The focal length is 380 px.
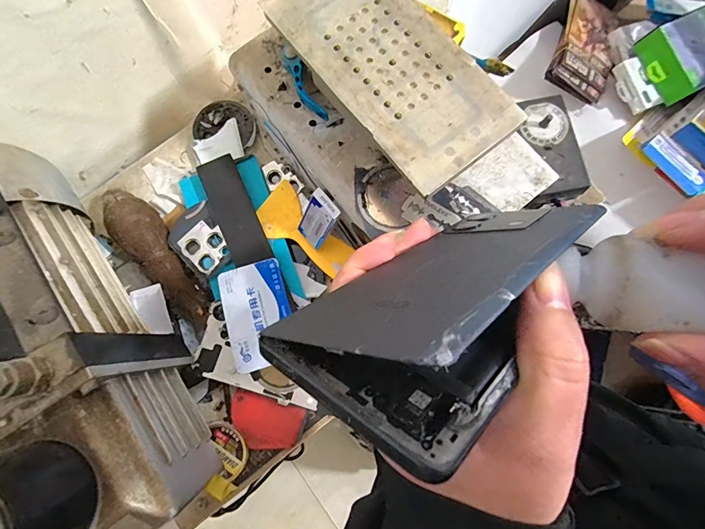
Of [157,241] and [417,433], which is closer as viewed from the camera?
[417,433]

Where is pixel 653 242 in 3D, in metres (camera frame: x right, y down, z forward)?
(0.103, -0.008, 0.131)

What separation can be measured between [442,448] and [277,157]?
322 millimetres

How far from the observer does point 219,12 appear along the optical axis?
37.1cm

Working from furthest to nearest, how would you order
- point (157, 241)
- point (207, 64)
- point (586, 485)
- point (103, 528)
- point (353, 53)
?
point (207, 64), point (157, 241), point (586, 485), point (353, 53), point (103, 528)

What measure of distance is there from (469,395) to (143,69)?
417 millimetres

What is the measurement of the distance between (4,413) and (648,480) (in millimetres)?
405

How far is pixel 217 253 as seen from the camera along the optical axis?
331 mm

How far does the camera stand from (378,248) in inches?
7.01

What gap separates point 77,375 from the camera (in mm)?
186

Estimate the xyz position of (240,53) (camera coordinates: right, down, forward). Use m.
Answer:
(-0.090, -0.170, 0.305)

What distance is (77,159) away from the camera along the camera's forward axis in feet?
1.30

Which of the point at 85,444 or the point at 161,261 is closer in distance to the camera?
the point at 85,444

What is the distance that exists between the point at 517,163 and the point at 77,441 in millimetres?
314

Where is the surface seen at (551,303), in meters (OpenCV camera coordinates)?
(0.067, 0.013, 0.127)

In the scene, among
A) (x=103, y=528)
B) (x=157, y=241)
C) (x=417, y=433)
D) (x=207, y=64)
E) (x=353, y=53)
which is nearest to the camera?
(x=417, y=433)

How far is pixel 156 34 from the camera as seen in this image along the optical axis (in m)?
0.35

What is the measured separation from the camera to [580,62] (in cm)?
76.4

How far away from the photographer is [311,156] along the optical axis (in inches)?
11.22

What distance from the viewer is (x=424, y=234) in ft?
0.67

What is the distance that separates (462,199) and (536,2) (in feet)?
2.74

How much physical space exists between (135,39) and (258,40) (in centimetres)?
12.7

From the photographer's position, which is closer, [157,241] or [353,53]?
[353,53]
